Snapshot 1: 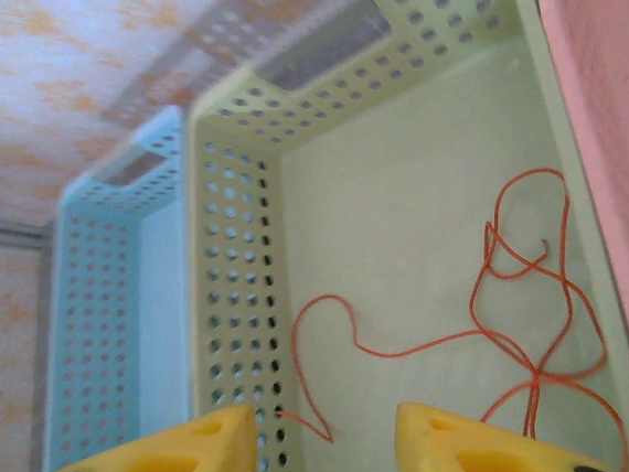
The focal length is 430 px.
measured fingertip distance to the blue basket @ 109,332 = 39 centimetres
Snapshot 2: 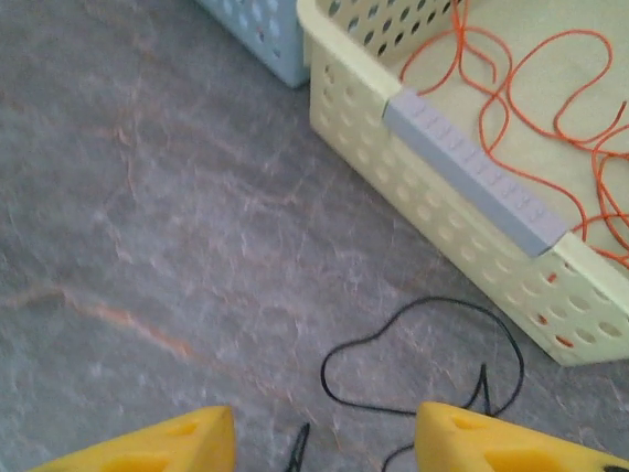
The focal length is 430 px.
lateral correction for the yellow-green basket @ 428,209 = right by 5 centimetres
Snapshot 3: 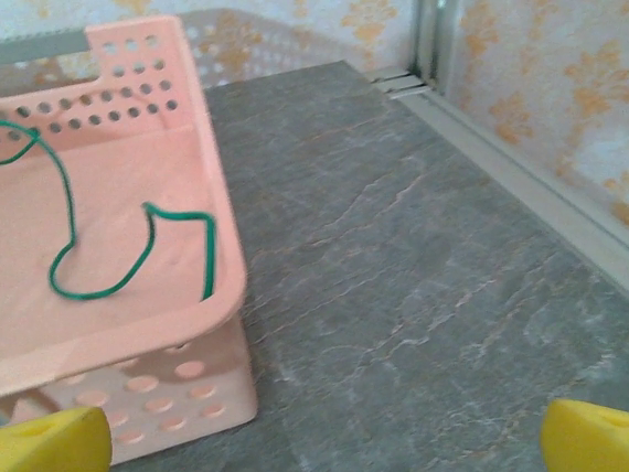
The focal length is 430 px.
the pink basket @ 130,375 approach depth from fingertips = 3 centimetres
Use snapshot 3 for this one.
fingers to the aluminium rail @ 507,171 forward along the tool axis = 25 centimetres
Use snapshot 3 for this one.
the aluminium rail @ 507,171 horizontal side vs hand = right
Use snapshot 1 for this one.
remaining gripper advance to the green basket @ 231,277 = 19 centimetres
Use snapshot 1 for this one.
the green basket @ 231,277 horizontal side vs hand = left
